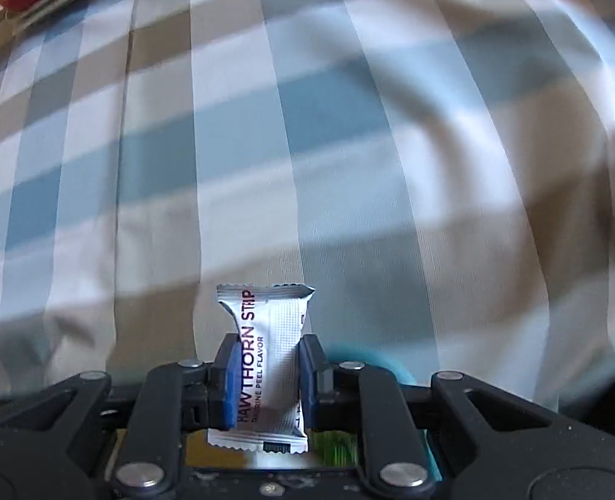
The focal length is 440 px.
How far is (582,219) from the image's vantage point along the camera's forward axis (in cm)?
20.8

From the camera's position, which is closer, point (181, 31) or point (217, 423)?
point (217, 423)

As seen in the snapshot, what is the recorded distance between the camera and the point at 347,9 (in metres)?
0.299

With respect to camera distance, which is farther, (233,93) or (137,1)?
(137,1)

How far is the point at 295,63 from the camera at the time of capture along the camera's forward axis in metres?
0.295

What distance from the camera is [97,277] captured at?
280 mm

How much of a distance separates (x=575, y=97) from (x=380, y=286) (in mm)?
162

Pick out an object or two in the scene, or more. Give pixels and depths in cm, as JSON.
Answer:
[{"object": "white hawthorn strip", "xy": [270, 364], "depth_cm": 13.6}]

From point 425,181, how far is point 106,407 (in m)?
0.207

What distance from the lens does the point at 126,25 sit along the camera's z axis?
0.366 metres

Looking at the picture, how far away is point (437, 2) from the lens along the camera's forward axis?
0.278 m

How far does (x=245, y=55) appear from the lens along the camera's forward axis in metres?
0.311

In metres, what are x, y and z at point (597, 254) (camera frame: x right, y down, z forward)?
(0.164, 0.004, 0.216)

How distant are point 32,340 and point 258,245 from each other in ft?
0.601

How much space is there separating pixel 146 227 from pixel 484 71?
0.795 feet

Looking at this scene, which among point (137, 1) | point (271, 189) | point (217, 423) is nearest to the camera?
point (217, 423)

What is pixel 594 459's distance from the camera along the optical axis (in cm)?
5.4

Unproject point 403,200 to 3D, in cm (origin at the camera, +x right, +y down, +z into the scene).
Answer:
(5.3, -2.7, 24.4)
